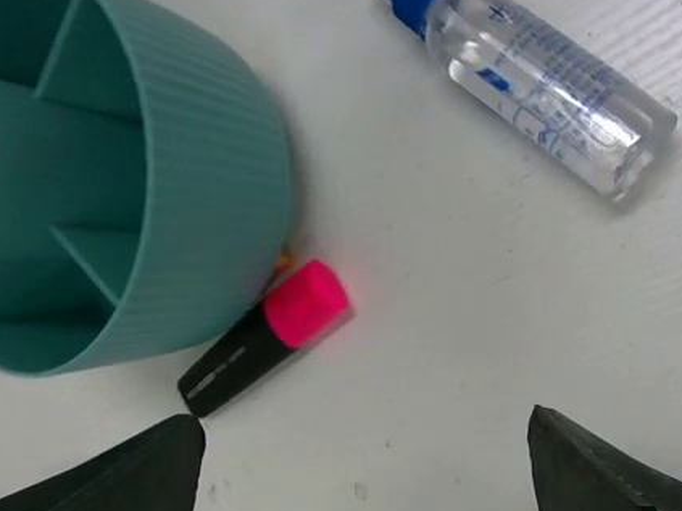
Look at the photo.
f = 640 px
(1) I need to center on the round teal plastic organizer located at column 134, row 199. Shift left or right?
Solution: left
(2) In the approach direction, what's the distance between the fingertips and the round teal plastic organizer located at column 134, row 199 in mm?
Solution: 114
